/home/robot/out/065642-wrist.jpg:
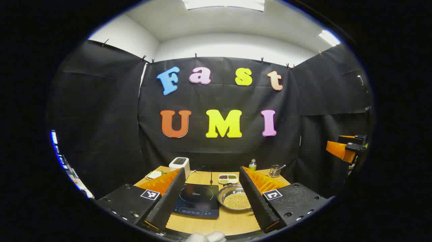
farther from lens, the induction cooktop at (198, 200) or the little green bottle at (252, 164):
the little green bottle
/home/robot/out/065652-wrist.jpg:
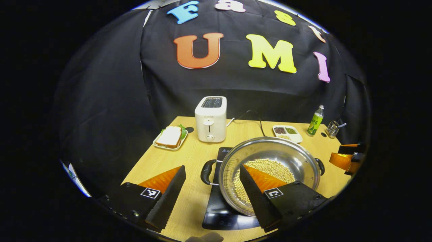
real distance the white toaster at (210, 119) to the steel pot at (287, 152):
29 cm
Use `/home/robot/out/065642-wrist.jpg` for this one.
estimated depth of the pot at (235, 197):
42 cm
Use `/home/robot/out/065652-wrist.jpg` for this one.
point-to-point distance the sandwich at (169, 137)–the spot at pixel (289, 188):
44 cm
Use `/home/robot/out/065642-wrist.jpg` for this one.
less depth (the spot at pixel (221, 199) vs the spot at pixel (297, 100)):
the spot at pixel (221, 199)
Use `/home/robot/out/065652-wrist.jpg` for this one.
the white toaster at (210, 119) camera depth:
39 cm
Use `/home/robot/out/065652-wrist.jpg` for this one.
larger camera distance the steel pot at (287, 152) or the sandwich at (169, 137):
the sandwich
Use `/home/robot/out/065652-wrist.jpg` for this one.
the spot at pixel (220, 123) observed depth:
40 cm
